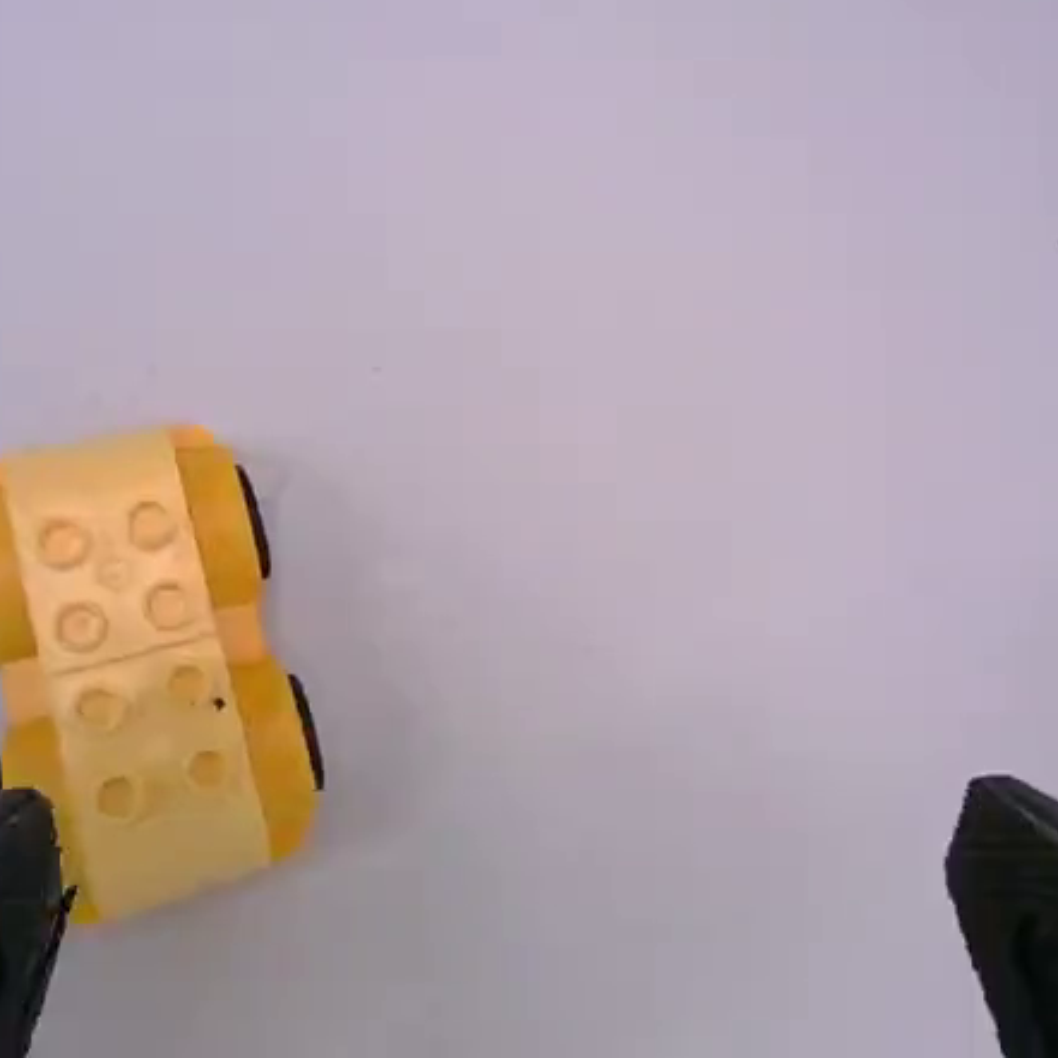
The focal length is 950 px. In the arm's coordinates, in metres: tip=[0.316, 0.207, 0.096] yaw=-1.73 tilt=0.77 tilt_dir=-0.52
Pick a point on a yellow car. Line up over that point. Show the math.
Yellow car: pixel (104, 564)
Where the gripper would land: (326, 783)
Offset right in the image ≈ -0.048 m
Offset up in the image ≈ 0.042 m
Image right, in the arm's axes = (cos(yaw), sin(yaw)) = (cos(-1.73), sin(-1.73)) = (-0.159, -0.987)
Image up, in the arm's axes = (-sin(yaw), cos(yaw)) = (0.987, -0.159)
Move = offset right · image right + offset up · image up = -0.048 · (-0.159, -0.987) + 0.042 · (0.987, -0.159) = (0.049, 0.041) m
Target = tip + move = (0.316, 0.207) + (0.049, 0.041) = (0.365, 0.248) m
Length of the move = √(0.049² + 0.041²) = 0.064 m
Already lined up (within 0.02 m)? 0.064 ≥ 0.02, so no
